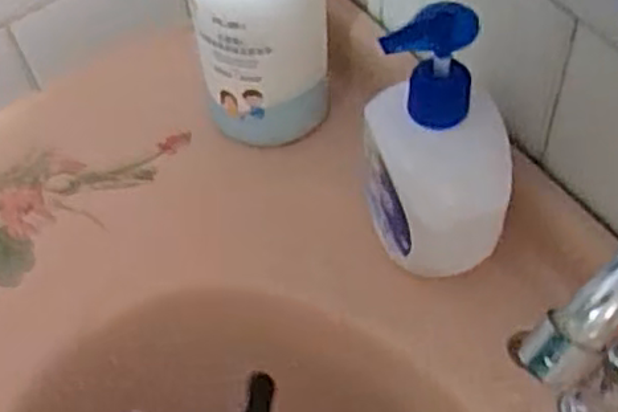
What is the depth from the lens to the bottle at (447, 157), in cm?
43.1
